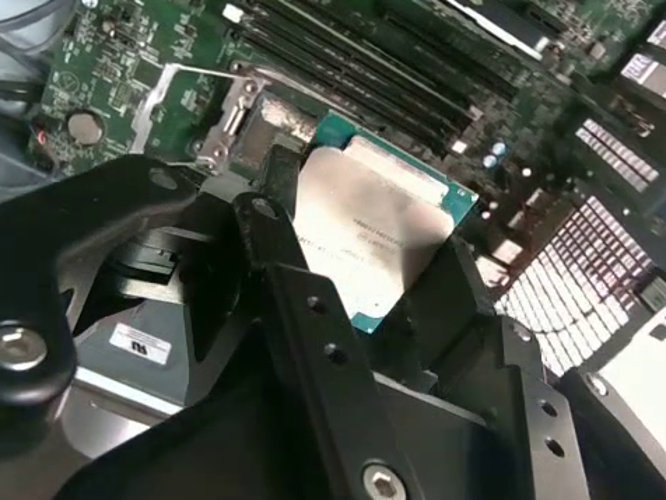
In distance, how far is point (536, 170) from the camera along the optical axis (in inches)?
13.86

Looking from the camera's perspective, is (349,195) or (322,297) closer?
(322,297)

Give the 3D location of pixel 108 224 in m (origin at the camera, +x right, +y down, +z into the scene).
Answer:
(-0.036, -0.004, 0.087)

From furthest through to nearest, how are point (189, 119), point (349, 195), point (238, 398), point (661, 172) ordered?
point (189, 119) → point (661, 172) → point (349, 195) → point (238, 398)

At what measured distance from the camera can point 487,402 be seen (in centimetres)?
9.9

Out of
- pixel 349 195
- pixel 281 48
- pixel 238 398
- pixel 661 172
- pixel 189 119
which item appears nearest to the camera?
pixel 238 398

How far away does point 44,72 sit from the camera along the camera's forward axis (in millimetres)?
337

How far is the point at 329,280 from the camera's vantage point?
94 mm

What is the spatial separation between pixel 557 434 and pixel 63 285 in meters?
0.078

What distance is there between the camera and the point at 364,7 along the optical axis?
30.7 centimetres

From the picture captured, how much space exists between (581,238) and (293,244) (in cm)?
25.8

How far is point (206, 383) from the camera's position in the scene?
0.099 m

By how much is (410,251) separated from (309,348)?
7.5 cm

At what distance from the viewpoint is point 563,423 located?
0.091 metres

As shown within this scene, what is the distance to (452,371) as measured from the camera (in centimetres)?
12.2

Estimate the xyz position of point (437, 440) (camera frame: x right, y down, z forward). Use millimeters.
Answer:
(16, 28, 83)

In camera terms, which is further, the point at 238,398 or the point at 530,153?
the point at 530,153

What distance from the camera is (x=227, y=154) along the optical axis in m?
0.345

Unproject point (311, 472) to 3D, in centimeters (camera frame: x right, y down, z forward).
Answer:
(-0.3, 2.6, 6.4)

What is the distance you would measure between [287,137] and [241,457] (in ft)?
0.957

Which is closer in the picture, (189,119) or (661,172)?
(661,172)

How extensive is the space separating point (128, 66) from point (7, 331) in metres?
0.298

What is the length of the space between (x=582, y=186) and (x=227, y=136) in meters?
0.217
